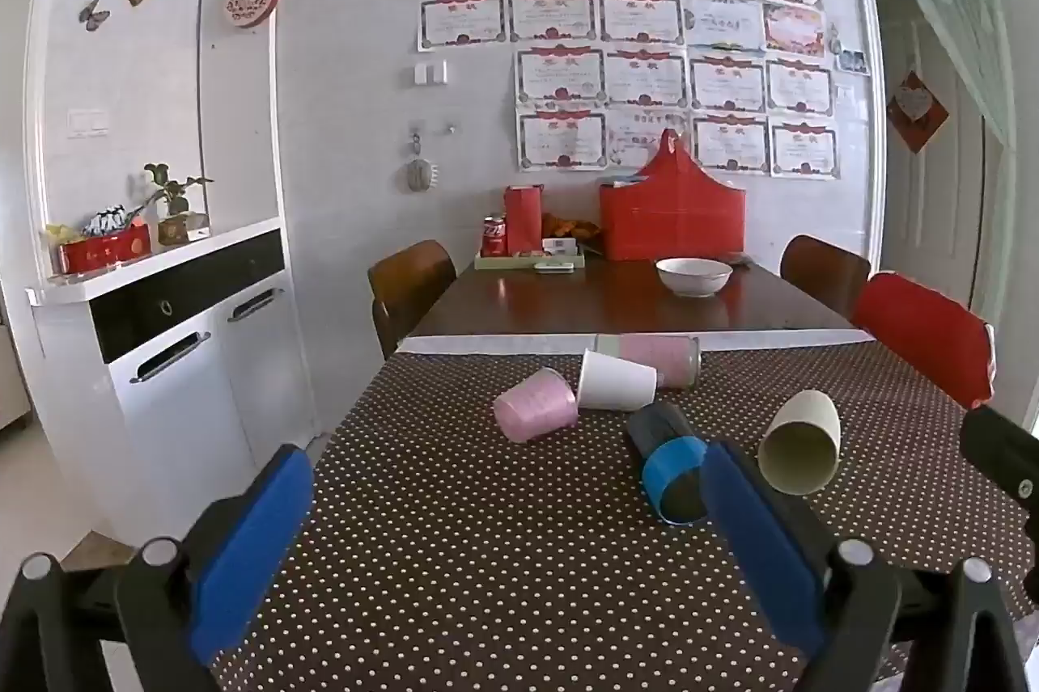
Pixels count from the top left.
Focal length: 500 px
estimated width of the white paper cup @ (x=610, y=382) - 0.060 m
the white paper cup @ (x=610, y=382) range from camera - 0.554 m
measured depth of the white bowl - 0.983 m
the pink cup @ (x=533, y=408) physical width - 0.086 m
